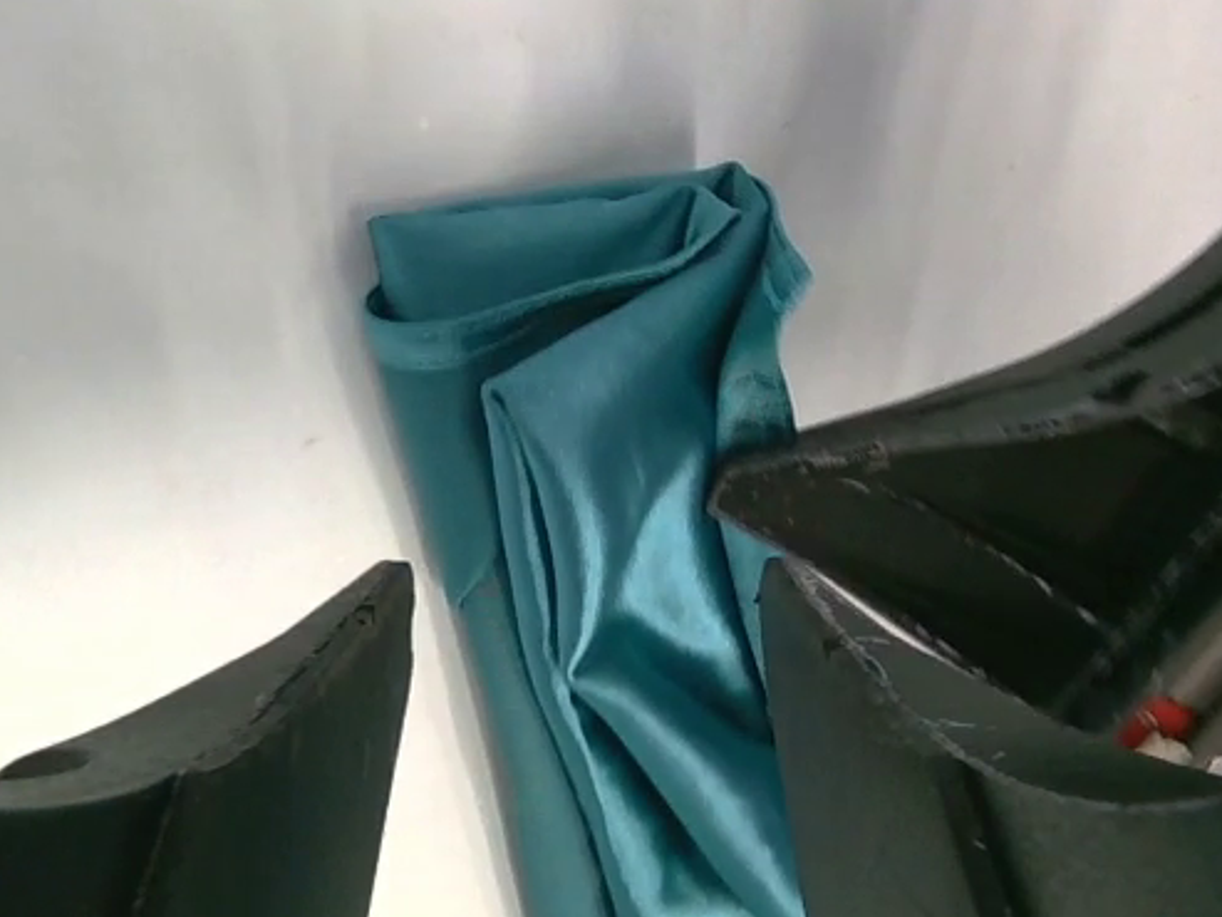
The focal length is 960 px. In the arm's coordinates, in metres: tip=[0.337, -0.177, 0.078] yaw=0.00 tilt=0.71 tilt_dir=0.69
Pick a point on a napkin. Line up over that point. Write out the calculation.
Napkin: pixel (611, 482)
Going straight down, the gripper lands at: (429, 442)
Error right in the image ≈ 0.023 m
Error up in the image ≈ -0.003 m
Image right, in the arm's axes = (cos(yaw), sin(yaw)) = (cos(0.00), sin(0.00)) = (1.000, 0.000)
Image up, in the arm's axes = (-sin(yaw), cos(yaw)) = (0.000, 1.000)
Move = error right · image right + error up · image up = 0.023 · (1.000, 0.000) + (-0.003) · (0.000, 1.000) = (0.023, -0.003) m
Goal = tip + move = (0.337, -0.177) + (0.023, -0.003) = (0.360, -0.180) m
Length of the move = √(0.023² + (-0.003)²) = 0.023 m
Already lined up (within 0.02 m)? 0.023 ≥ 0.02, so no
